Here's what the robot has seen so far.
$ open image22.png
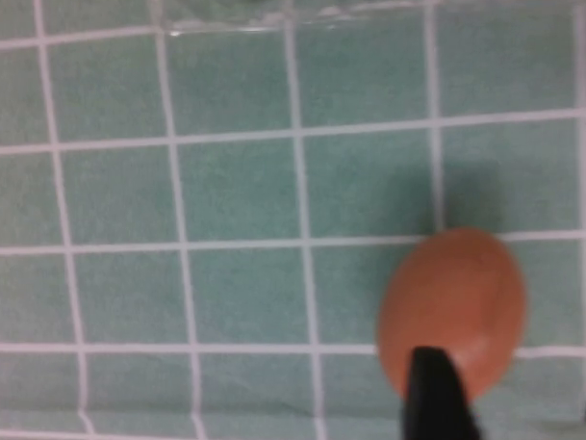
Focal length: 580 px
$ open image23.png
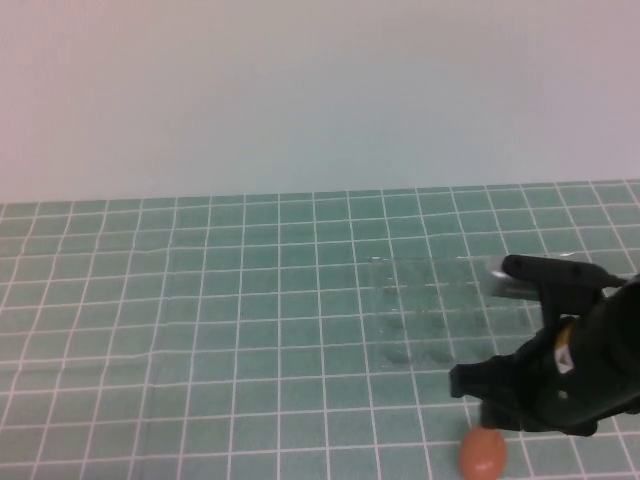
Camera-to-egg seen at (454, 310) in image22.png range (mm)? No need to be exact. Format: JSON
{"estimate_mm": 196}
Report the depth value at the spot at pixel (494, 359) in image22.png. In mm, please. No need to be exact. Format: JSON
{"estimate_mm": 198}
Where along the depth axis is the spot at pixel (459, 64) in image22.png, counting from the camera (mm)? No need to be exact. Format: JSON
{"estimate_mm": 215}
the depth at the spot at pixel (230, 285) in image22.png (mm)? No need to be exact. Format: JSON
{"estimate_mm": 245}
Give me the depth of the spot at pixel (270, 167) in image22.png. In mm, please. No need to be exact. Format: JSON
{"estimate_mm": 232}
